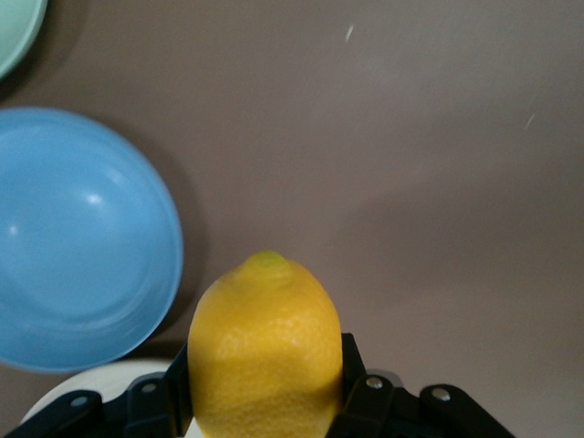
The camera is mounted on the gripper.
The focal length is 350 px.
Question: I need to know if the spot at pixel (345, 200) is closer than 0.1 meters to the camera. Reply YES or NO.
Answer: NO

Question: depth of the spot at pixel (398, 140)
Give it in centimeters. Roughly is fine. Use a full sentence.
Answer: The camera is separated from the spot at pixel (398, 140) by 27 centimeters.

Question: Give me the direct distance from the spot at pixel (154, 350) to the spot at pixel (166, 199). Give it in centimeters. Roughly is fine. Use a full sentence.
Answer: A string stretched from the spot at pixel (154, 350) to the spot at pixel (166, 199) would measure 13 centimeters.

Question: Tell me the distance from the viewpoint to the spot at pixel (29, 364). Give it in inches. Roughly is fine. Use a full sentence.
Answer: From the lens, the spot at pixel (29, 364) is about 10 inches away.

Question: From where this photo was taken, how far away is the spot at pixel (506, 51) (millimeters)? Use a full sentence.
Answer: The camera is separated from the spot at pixel (506, 51) by 265 millimeters.

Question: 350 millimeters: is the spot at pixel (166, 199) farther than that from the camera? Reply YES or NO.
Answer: NO

